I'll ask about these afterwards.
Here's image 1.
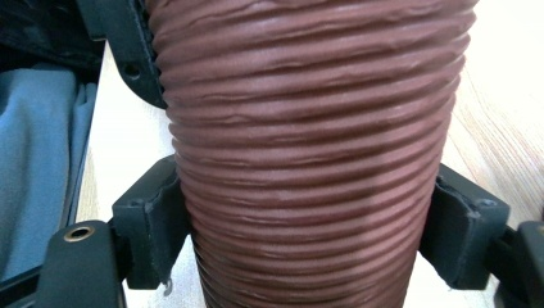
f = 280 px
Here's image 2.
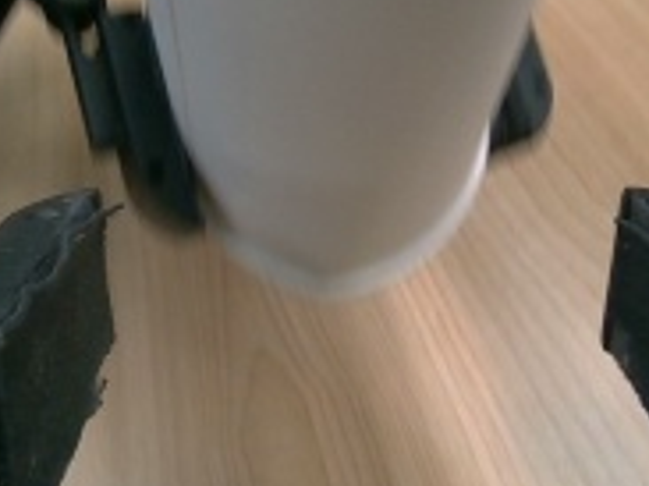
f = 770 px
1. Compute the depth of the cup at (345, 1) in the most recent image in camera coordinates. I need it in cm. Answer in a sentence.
Along the camera's viewing axis, the cup at (345, 1) in the most recent image is 7.8 cm out.
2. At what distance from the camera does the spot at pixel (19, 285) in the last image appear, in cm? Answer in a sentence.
The spot at pixel (19, 285) in the last image sits 7.3 cm from the camera.
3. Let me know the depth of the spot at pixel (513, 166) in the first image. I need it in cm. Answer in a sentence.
From the look of it, the spot at pixel (513, 166) in the first image is 16.4 cm from the camera.
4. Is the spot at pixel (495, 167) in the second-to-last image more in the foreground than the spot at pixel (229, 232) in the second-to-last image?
no
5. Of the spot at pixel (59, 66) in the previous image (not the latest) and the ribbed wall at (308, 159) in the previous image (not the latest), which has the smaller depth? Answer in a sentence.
When the spot at pixel (59, 66) in the previous image (not the latest) and the ribbed wall at (308, 159) in the previous image (not the latest) are compared by distance to the camera, the closer is the ribbed wall at (308, 159) in the previous image (not the latest).
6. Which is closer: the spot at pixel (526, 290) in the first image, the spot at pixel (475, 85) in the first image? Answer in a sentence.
In the depth comparison of the spot at pixel (526, 290) in the first image and the spot at pixel (475, 85) in the first image, the closer one is the spot at pixel (526, 290) in the first image.
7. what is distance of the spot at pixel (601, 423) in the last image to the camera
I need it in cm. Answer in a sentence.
The distance from the camera to the spot at pixel (601, 423) in the last image is 21.9 cm.
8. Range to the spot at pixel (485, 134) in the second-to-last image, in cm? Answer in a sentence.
The camera depth at the spot at pixel (485, 134) in the second-to-last image is 17.4 cm.
